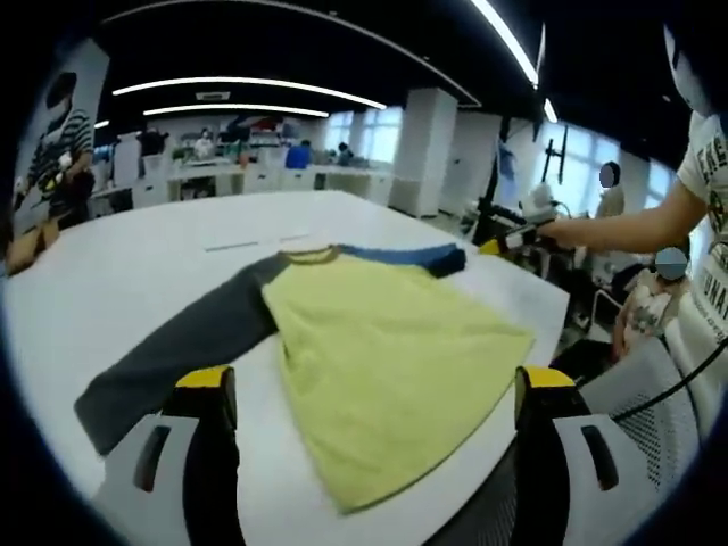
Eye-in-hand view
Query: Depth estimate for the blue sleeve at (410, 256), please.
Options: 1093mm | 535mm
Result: 535mm
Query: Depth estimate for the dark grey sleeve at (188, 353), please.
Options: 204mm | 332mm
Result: 204mm
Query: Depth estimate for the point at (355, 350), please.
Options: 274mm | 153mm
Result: 274mm
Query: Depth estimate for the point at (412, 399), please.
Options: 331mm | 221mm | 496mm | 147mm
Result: 221mm
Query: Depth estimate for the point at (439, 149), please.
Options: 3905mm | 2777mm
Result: 3905mm
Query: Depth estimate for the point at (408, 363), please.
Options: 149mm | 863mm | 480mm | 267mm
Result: 267mm
